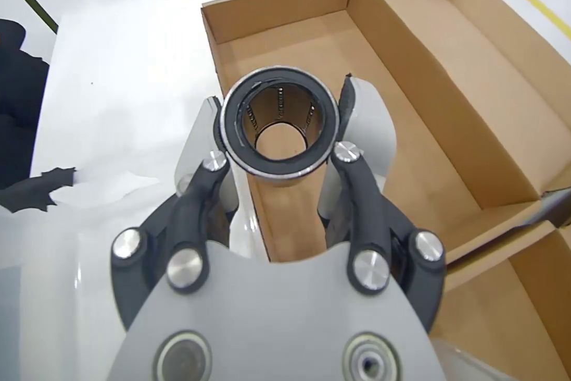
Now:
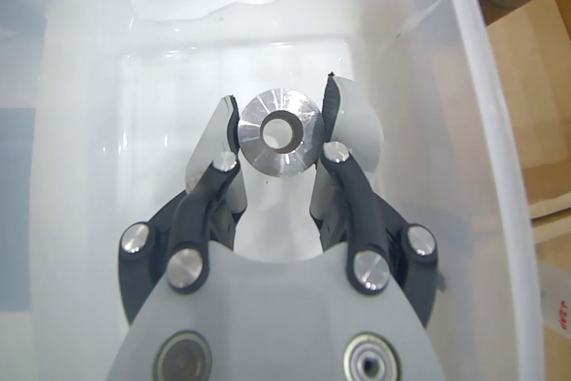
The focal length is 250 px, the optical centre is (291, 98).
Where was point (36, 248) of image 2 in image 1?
out of view
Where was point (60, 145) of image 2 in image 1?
[35, 307]
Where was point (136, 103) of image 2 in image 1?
[87, 265]
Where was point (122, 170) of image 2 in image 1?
[79, 319]
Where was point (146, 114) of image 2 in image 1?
[93, 272]
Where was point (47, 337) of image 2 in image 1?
out of view
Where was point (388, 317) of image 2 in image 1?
on the gripper
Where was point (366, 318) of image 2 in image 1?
on the gripper
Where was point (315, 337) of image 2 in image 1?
on the gripper
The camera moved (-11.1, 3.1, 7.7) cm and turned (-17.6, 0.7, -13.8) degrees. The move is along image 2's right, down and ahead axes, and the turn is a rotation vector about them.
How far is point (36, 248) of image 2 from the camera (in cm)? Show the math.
Same point in image 1: out of view, so can't triangulate
Depth by eye ≈ 11.7 cm
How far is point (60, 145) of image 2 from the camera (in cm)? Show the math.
Same point in image 1: (35, 307)
Lens distortion: too large to triangulate
Depth by eye ≈ 14.0 cm
